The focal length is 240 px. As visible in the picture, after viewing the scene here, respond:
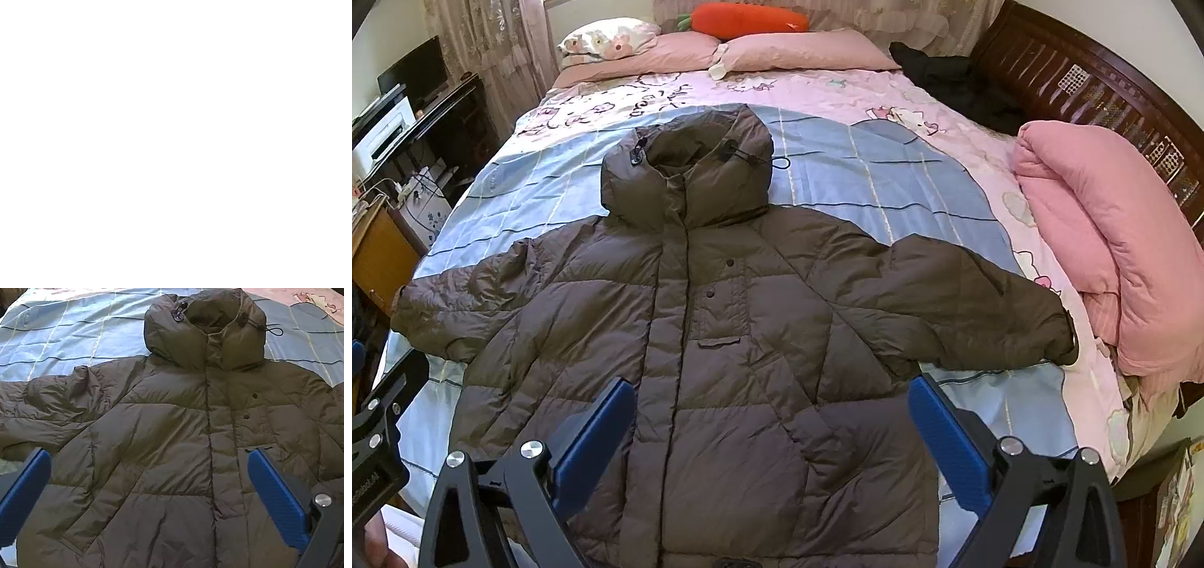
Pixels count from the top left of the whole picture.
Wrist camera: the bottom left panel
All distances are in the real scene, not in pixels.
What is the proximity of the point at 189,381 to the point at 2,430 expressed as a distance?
1.268 ft

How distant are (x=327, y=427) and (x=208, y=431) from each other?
264 millimetres

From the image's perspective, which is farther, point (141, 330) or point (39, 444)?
point (141, 330)

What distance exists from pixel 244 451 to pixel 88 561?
0.32m

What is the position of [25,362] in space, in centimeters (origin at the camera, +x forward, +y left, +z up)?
(52.8, 38.3, 15.8)

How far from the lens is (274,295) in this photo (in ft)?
2.55

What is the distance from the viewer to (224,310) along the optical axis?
523mm

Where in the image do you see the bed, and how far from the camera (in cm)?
(31, 335), 59.0 cm

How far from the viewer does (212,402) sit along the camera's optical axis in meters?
0.48

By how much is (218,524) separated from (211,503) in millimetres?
38

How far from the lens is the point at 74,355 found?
54.7 cm

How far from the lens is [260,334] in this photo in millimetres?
519

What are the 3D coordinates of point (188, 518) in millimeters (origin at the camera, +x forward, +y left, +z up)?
(349, -26, -140)

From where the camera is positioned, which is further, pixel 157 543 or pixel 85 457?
pixel 85 457

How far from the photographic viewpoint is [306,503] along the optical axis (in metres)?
0.08

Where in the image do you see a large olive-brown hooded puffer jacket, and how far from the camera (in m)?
(168, 445), 0.423 m

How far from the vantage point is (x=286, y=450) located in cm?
42.4

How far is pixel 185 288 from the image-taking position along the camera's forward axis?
74.9 centimetres

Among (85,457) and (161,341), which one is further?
(161,341)
